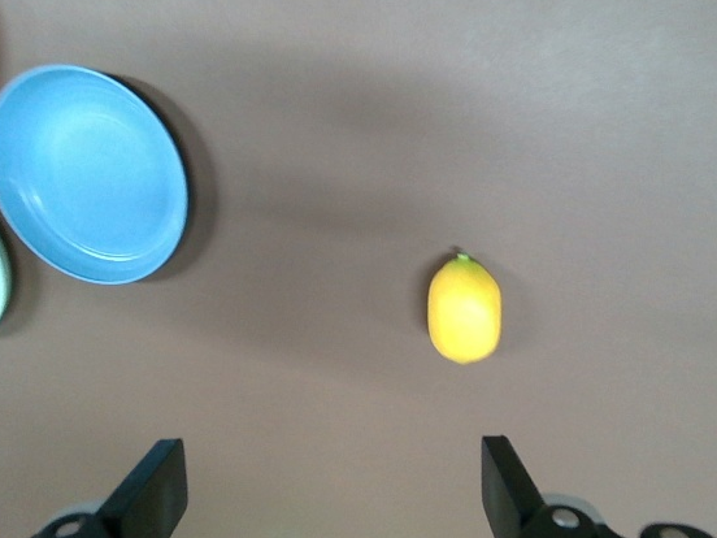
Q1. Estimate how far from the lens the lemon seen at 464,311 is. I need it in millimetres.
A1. 392 mm

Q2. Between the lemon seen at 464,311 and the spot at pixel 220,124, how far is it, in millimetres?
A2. 264 mm

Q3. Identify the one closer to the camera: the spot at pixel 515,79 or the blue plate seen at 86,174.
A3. The spot at pixel 515,79

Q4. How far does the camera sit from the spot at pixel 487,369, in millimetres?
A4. 471 mm

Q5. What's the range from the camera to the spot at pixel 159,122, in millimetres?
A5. 429 mm

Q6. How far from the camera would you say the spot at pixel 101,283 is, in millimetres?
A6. 494 mm

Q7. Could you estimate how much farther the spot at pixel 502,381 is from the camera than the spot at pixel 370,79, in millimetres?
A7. 71 mm

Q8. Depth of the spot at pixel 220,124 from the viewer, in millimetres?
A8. 440 mm

